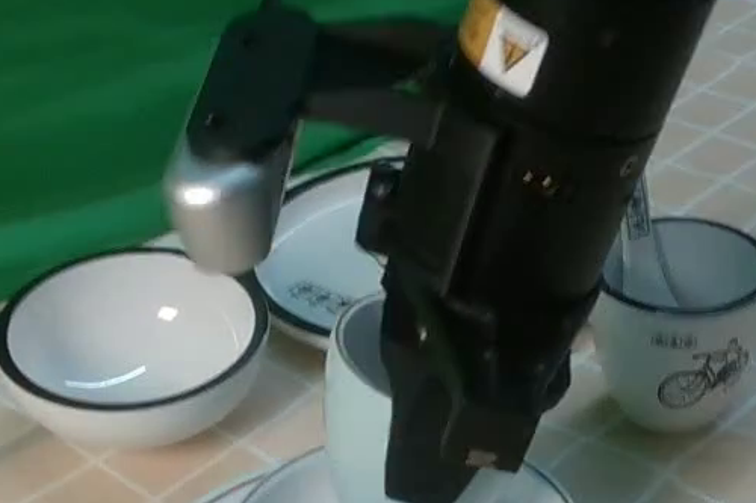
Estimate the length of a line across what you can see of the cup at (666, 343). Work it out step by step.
Real span ≈ 9.4 cm
Edges: (641, 426), (706, 220)
Span in the image = sqrt((706 - 641)^2 + (426 - 220)^2) = 216 px
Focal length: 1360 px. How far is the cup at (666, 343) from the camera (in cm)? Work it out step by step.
Depth = focal length * real span / span in the image = 1360 * 9.4 / 216 = 59.2 cm
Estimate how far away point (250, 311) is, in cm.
59.3
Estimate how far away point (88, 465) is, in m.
0.588
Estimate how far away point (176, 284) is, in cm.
61.6
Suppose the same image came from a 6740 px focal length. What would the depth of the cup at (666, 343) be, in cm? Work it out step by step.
Depth = focal length * real span / span in the image = 6740 * 9.4 / 216 = 293.3 cm
